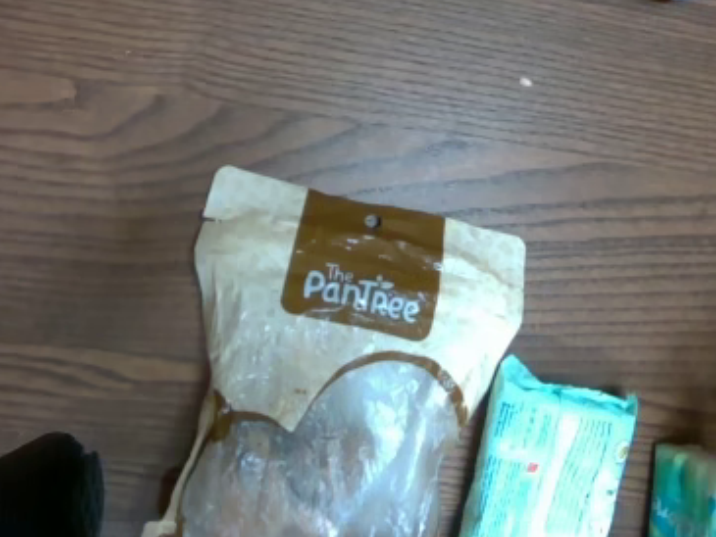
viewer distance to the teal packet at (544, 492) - 31 cm
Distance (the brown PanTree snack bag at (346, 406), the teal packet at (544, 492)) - 11 cm
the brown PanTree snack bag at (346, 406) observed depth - 28 cm
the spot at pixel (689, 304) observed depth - 34 cm
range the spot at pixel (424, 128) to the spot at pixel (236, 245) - 11 cm
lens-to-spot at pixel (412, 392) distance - 29 cm
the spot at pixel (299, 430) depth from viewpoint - 28 cm
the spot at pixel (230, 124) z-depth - 31 cm
